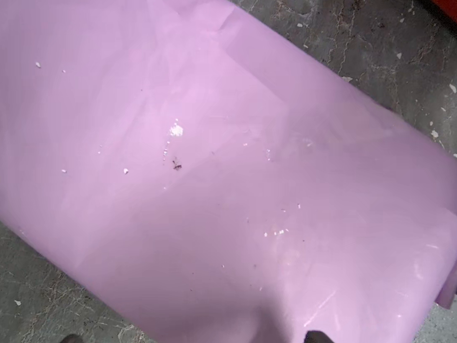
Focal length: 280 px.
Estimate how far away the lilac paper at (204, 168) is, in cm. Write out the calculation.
Real size ≈ 12.7 cm
Edges: (109, 305), (292, 45)
Apparent size = √((292 − 109)² + (305 − 45)²) = 318 px
Depth = focal length × real size / apparent size = 280 × 12.7 / 318 = 11.2 cm
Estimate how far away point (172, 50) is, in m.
0.117
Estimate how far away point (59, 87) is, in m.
0.113
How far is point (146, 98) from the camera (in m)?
0.115
